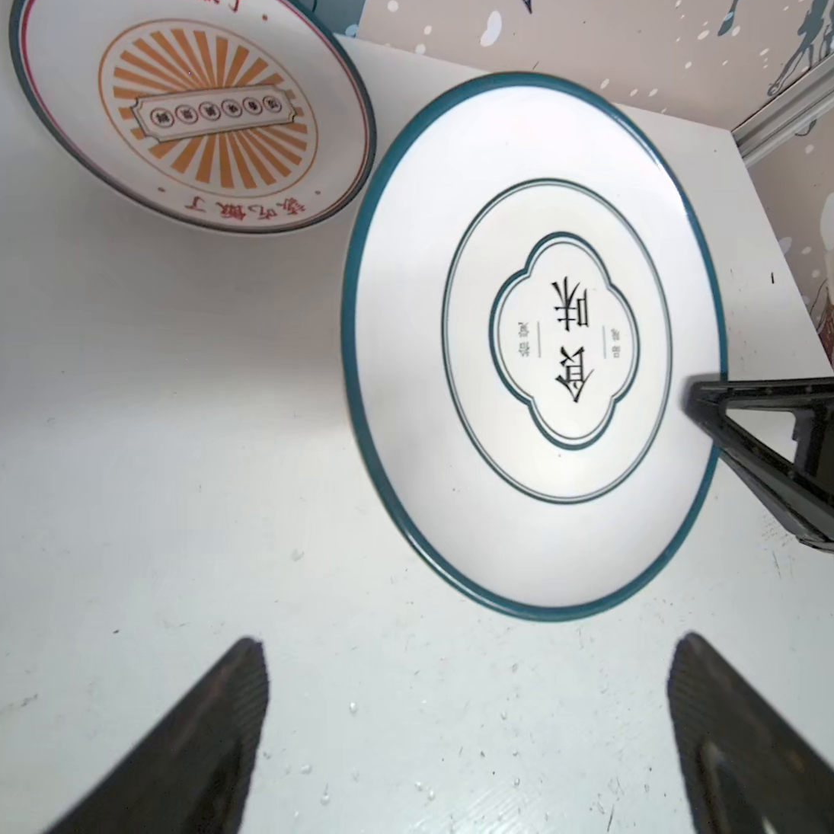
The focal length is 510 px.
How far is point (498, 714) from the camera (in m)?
0.272
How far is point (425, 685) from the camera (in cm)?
25.8
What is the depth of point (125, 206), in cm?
25.5
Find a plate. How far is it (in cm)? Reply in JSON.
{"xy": [532, 308], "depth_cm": 18.2}
